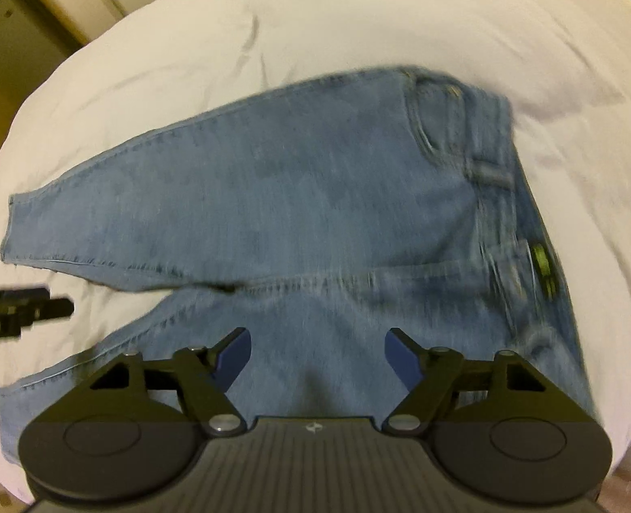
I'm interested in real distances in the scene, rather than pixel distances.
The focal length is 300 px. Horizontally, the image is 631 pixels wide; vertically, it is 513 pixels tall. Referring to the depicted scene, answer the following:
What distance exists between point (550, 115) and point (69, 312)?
27.03 inches

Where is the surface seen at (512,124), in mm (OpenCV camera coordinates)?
(205, -141, 242)

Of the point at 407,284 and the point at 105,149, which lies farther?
the point at 105,149

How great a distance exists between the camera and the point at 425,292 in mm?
225

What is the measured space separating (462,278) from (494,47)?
27.7cm

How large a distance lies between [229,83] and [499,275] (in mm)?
432

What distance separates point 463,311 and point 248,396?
0.609 ft

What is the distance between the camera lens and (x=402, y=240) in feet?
0.82

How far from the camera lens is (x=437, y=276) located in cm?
23.1

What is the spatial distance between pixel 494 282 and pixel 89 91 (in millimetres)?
884

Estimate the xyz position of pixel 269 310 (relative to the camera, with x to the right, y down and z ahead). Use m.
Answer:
(-0.038, 0.044, 0.242)

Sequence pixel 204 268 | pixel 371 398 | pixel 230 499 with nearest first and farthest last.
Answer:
pixel 230 499 < pixel 371 398 < pixel 204 268

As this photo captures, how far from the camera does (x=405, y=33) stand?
274 millimetres

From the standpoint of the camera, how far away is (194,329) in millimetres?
249

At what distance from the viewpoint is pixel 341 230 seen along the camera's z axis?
0.855ft

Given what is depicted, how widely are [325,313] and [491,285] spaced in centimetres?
14.0

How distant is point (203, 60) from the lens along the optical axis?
0.42 meters

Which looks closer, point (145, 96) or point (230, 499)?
point (230, 499)

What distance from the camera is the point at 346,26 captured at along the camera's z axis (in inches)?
12.26

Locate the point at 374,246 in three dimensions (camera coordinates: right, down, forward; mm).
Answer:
(50, -9, 252)

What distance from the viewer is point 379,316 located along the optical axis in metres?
0.22

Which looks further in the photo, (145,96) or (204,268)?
(145,96)

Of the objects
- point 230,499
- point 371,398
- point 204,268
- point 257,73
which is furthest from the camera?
point 257,73
